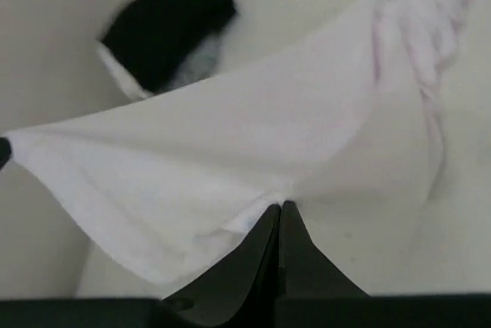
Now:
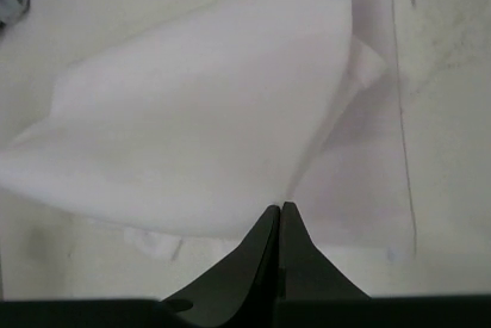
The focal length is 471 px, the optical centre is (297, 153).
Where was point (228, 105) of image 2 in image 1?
[392, 211]
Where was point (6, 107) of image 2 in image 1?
hidden
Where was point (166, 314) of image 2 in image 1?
on the gripper
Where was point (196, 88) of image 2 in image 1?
[366, 194]
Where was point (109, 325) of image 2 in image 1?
on the gripper
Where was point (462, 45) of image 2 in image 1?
out of view
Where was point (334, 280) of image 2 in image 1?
on the gripper
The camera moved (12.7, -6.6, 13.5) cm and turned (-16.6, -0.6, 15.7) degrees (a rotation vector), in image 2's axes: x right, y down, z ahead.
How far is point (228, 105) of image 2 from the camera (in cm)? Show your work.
In image 1: (392, 211)
Lens distortion: small
Corrected for the turn = (392, 211) rotated by (16.6, 0.6, -15.7) degrees = (392, 46)
Disparity in x = 392 − 228 = 164 px
Pixels from centre = 392 − 297 = 95 px
Depth = (focal length × move right − pixels from centre × move ahead) ÷ disparity = (471 × 12.7 − 95 × 13.5) ÷ 164 = (5981.7 − 1282.5) ÷ 164 = 4699.2 ÷ 164 = 28.7 cm
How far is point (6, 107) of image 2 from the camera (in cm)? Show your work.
In image 1: hidden, so can't triangulate
Estimated depth ≈ 64.0 cm
